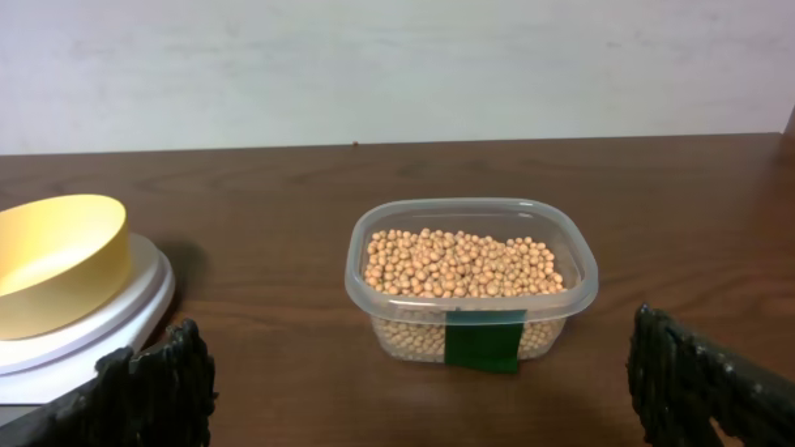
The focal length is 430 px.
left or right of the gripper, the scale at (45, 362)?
left
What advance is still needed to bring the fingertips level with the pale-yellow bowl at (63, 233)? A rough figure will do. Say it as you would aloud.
twenty-two centimetres
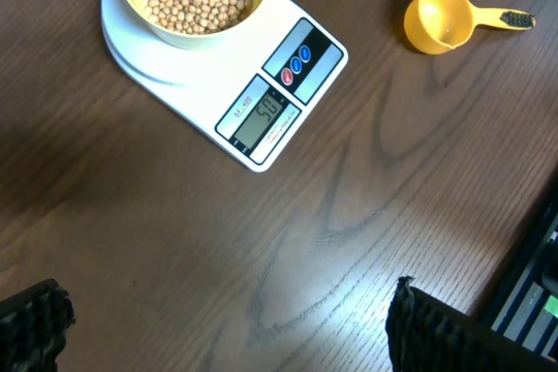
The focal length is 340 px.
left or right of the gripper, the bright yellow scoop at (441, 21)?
right
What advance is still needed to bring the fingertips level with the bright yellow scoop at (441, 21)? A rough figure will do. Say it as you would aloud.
thirty-one centimetres
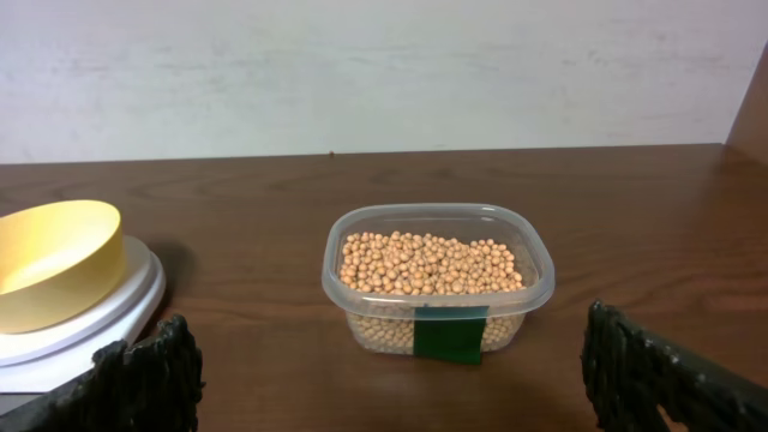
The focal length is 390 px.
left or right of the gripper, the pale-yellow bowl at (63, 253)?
left
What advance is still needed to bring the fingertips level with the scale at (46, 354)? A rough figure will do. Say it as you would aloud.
thirteen centimetres
